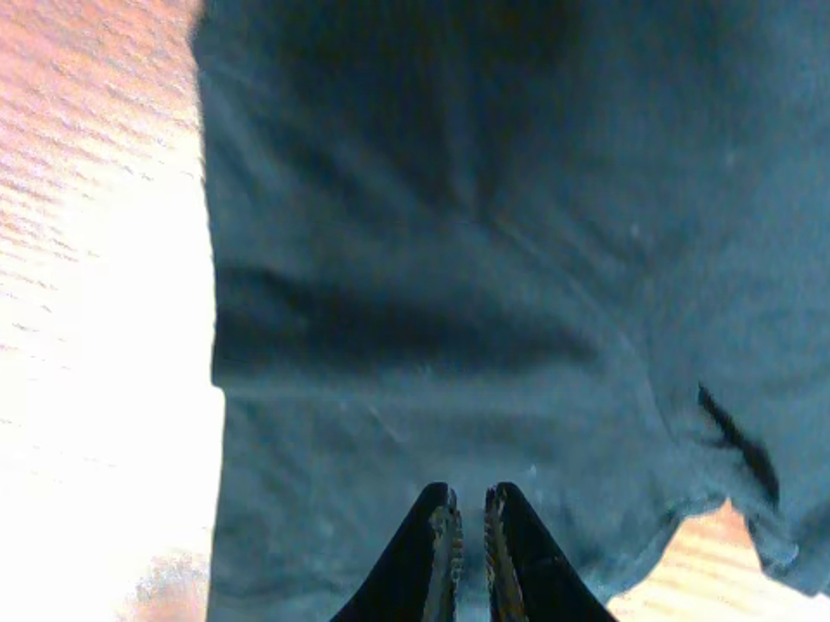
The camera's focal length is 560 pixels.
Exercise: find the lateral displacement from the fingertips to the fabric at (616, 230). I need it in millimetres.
The left/right displacement of the fabric at (616, 230) relative to the tool tip is 36 millimetres to the right.
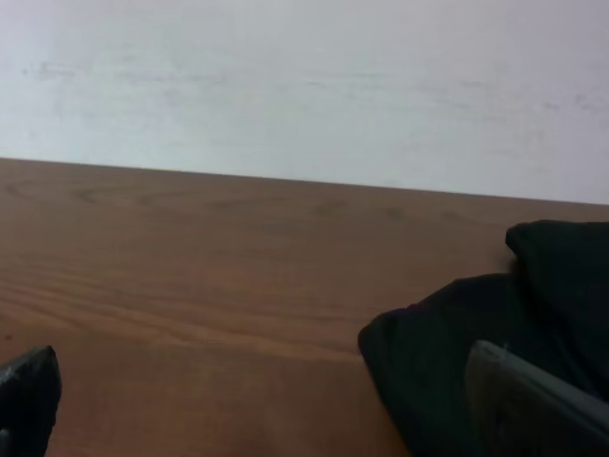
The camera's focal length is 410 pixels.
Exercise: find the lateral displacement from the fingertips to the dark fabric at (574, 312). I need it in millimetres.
The left/right displacement of the dark fabric at (574, 312) relative to the tool tip is 250 millimetres to the right.
